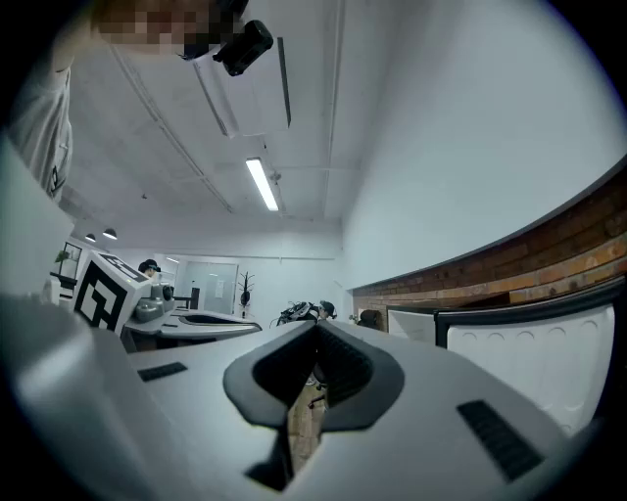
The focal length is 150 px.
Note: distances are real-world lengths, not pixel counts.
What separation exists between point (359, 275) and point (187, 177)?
12.238 ft

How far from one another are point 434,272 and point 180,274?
705.4 centimetres

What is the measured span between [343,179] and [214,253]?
3413mm

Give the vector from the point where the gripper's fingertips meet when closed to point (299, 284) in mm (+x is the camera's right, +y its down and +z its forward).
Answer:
(-397, 711, 3040)

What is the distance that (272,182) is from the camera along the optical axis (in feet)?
8.385

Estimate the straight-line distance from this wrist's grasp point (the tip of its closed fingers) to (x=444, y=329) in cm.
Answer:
35.3

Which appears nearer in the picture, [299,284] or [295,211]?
[299,284]

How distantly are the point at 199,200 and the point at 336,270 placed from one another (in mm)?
3848

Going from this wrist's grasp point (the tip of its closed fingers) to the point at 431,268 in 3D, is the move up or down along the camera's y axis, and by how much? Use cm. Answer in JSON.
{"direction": "down", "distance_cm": 7.8}

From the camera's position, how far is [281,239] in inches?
135.30

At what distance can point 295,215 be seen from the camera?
11.877ft

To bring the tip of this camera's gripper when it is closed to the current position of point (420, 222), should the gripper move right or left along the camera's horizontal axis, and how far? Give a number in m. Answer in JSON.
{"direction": "right", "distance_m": 0.650}

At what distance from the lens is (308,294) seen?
3087 millimetres

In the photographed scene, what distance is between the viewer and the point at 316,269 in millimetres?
3257

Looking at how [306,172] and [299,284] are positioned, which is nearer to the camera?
[306,172]

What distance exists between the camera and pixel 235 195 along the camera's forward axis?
2955 mm

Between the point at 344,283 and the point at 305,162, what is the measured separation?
243.9 cm

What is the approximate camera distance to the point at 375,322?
1.538 metres

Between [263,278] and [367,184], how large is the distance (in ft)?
9.045

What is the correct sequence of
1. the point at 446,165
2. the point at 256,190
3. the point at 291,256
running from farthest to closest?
the point at 291,256
the point at 256,190
the point at 446,165

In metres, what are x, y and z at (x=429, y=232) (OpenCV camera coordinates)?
(0.643, -0.096, 0.739)

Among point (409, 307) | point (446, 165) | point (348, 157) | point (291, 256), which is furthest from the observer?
point (291, 256)

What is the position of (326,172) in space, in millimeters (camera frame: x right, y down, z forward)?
(140, -1235, 2247)

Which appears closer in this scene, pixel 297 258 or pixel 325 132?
pixel 325 132

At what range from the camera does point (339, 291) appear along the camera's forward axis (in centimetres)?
311.6

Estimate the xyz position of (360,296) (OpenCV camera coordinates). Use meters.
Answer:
(0.727, 0.816, 2.461)

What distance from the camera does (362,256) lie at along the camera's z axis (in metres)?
1.977
